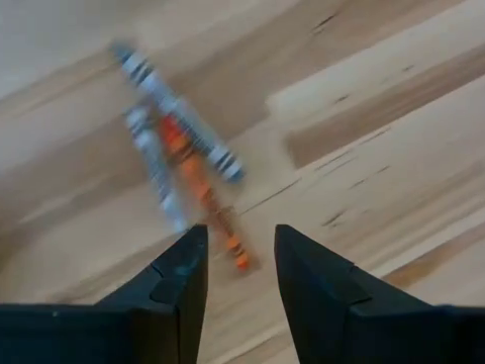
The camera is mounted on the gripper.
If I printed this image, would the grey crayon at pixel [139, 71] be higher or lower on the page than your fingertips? Higher.
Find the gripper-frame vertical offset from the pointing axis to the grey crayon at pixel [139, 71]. Up by 53 millimeters.
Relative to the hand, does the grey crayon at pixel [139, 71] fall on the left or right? Left.
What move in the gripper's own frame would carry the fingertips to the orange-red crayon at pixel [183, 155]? Left by 27 millimeters, up by 11 millimeters, forward by 70 millimeters.
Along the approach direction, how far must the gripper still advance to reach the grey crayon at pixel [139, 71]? About 77 millimeters.
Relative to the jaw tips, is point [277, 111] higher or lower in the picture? Higher.
